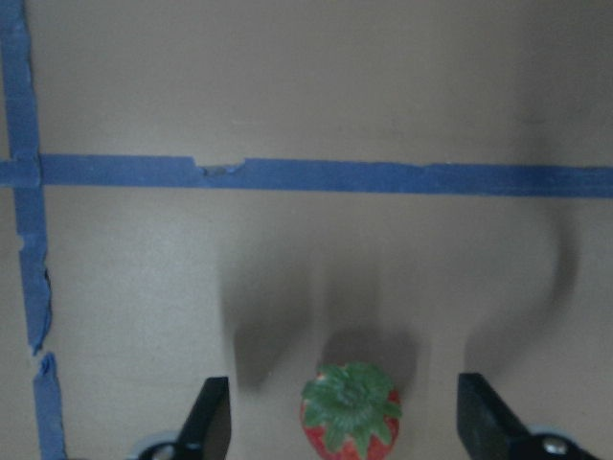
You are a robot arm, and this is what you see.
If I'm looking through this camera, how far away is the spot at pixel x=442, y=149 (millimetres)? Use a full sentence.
The spot at pixel x=442, y=149 is at a depth of 142 millimetres.
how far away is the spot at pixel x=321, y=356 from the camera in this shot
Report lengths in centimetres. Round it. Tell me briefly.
The spot at pixel x=321, y=356 sits 16 centimetres from the camera.
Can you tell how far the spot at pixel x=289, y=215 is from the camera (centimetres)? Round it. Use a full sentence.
From where the picture was taken, the spot at pixel x=289, y=215 is about 15 centimetres away.
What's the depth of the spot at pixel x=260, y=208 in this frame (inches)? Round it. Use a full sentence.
The distance from the camera to the spot at pixel x=260, y=208 is 6 inches.
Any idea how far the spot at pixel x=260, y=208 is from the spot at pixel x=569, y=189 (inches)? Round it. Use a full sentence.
The segment joining the spot at pixel x=260, y=208 and the spot at pixel x=569, y=189 has a length of 4 inches.
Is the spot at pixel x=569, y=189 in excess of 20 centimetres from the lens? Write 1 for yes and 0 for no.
0
